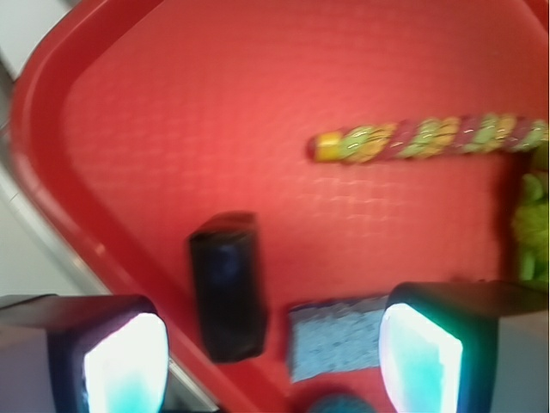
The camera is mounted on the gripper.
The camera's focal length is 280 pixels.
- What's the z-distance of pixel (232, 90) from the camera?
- 0.133 meters
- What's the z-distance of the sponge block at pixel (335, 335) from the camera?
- 0.117 meters
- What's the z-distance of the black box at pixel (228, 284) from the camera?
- 0.092 meters
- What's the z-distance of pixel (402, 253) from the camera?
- 0.137 meters
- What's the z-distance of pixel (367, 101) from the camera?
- 0.135 meters
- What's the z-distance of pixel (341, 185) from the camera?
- 0.136 meters
